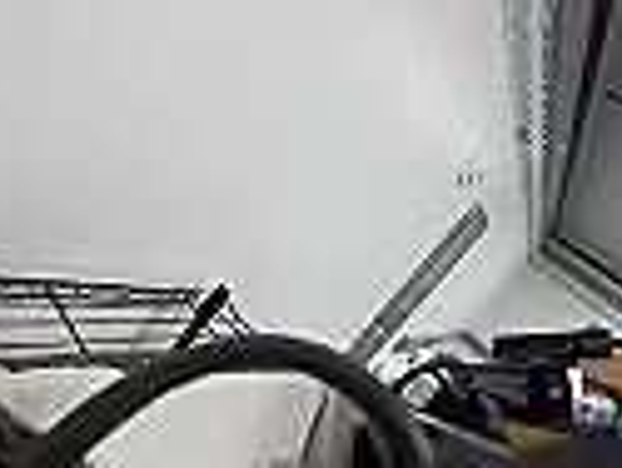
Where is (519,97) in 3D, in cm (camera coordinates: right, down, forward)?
(58.2, -38.1, 126.1)

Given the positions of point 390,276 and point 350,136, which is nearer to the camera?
point 350,136

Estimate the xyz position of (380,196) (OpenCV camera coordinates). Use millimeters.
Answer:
(165, -89, 1069)

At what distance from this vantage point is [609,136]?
6.271 ft

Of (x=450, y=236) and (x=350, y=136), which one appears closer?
(x=350, y=136)

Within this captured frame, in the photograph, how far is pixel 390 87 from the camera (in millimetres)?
831

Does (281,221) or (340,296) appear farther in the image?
(340,296)

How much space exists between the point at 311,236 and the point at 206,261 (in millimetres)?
268

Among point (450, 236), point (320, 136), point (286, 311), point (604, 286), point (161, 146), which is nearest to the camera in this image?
point (161, 146)

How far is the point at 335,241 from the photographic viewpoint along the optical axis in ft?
3.413

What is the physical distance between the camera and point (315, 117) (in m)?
0.733

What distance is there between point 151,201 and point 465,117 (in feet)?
2.750

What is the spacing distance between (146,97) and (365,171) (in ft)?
1.757

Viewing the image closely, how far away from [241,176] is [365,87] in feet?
0.898

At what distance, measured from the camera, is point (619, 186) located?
86.08 inches

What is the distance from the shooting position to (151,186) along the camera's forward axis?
0.586 meters

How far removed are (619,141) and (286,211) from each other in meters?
1.733

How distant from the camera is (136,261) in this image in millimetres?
644

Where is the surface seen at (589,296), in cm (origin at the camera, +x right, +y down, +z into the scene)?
(202.6, 45.4, 325.6)

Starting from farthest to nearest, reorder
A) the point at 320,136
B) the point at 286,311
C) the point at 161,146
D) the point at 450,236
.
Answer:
the point at 450,236
the point at 286,311
the point at 320,136
the point at 161,146

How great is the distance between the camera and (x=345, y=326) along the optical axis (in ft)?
4.757

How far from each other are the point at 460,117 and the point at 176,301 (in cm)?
80.5

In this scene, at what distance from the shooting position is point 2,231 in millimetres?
482
